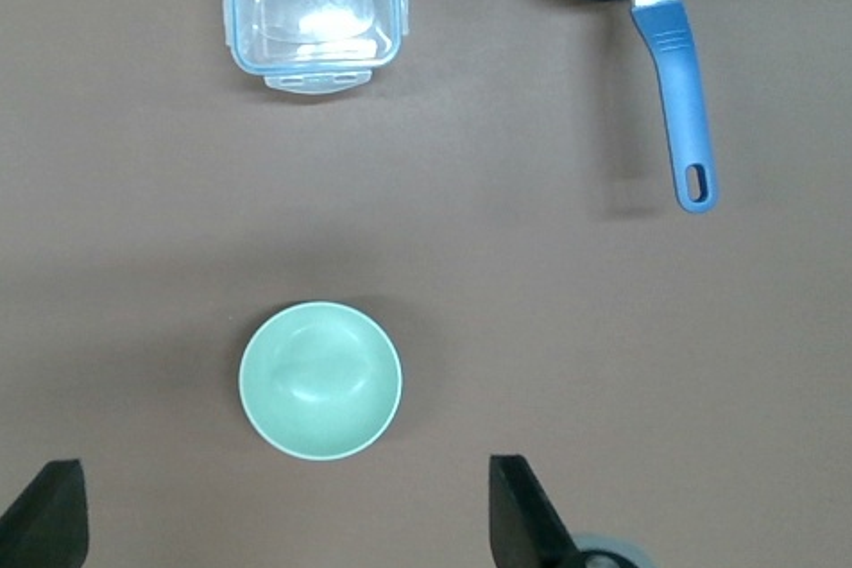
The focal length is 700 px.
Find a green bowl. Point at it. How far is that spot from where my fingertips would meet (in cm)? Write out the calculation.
Where the fingertips would meet: pixel (288, 470), depth ≈ 16.4 cm
Green bowl: pixel (319, 380), depth ≈ 60.8 cm
Forward = object depth - fingertip depth = 60.8 - 16.4 = 44.4 cm
Right of the fingertips ≈ -0.2 cm
Down from the fingertips ≈ 8.3 cm
Straight-line distance = √(forward² + right² + down²) = √(44.4² + (-0.2)² + 8.3²) = 45.2 cm
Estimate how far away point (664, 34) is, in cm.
51.9
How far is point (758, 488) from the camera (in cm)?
61.5
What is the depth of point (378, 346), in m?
0.591
